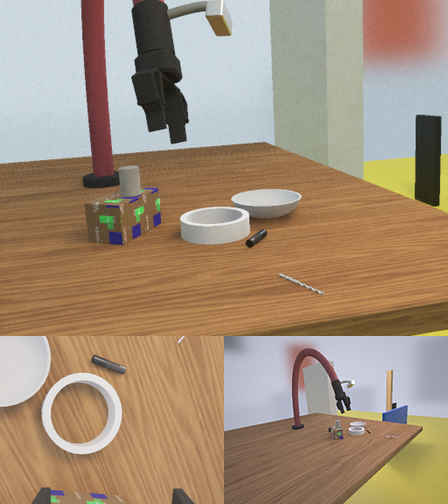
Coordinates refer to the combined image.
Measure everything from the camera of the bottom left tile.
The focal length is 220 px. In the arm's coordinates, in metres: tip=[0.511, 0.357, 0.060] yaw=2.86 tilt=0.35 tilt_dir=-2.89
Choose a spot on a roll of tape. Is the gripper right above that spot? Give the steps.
Roll of tape: at (112, 419)
Going straight down, the gripper lands at: (73, 459)
Error right in the picture ≈ 0.045 m
Error up in the picture ≈ 0.052 m
Picture right, in the arm's axes = (cos(yaw), sin(yaw)) = (cos(2.86), sin(2.86)) = (-0.961, 0.278)
Picture up, in the arm's axes = (-sin(yaw), cos(yaw)) = (-0.278, -0.961)
Move = error right × picture right + error up × picture up = 0.045 × (-0.961, 0.278) + 0.052 × (-0.278, -0.961) = (-0.058, -0.037) m
Goal = tip + move = (0.511, 0.357) + (-0.058, -0.037) = (0.453, 0.320) m
Length of the move = √((-0.058)² + (-0.037)²) = 0.069 m
Lined up (within 0.02 m)? 0.069 ≥ 0.02, so no
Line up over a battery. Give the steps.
Battery: at (108, 364)
Going straight down, the gripper lands at: (73, 459)
Error right in the picture ≈ 0.041 m
Error up in the picture ≈ 0.118 m
Picture right, in the arm's axes = (cos(yaw), sin(yaw)) = (cos(2.86), sin(2.86)) = (-0.961, 0.278)
Picture up, in the arm's axes = (-sin(yaw), cos(yaw)) = (-0.278, -0.961)
Move = error right × picture right + error up × picture up = 0.041 × (-0.961, 0.278) + 0.118 × (-0.278, -0.961) = (-0.072, -0.102) m
Goal = tip + move = (0.511, 0.357) + (-0.072, -0.102) = (0.439, 0.255) m
Length of the move = √((-0.072)² + (-0.102)²) = 0.125 m
Lined up to begin with (within 0.02 m)? 0.125 ≥ 0.02, so no
